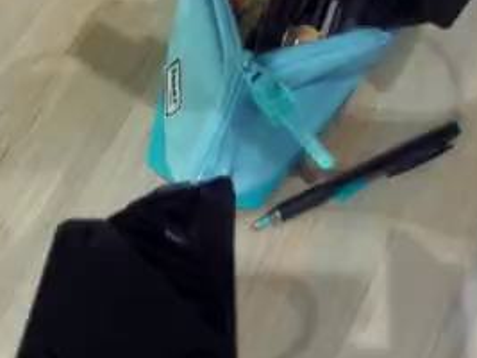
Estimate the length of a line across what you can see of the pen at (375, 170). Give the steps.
Actual size ≈ 14.3 cm
Endpoints: (255, 228), (460, 130)
Size in the image = sqrt((460 - 255)^2 + (228 - 130)^2) = 227 px
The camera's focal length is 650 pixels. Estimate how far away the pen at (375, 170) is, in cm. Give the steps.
Distance = focal length * actual size / size in the image = 650 * 14.3 / 227 = 40.9 cm
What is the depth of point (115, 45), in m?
0.432
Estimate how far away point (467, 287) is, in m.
0.392
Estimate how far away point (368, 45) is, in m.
0.353
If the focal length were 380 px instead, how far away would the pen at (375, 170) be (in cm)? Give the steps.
Distance = focal length * actual size / size in the image = 380 * 14.3 / 227 = 23.9 cm
